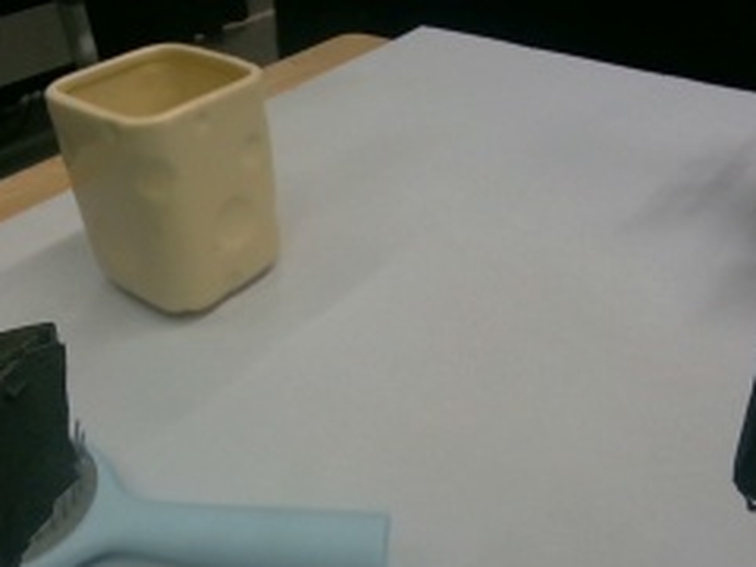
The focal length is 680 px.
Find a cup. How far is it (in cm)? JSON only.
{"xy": [152, 227], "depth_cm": 31.8}
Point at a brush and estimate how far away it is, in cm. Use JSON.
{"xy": [308, 552], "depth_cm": 22.9}
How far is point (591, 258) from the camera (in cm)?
38.5
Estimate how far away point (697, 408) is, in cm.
29.8
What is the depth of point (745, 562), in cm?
24.2
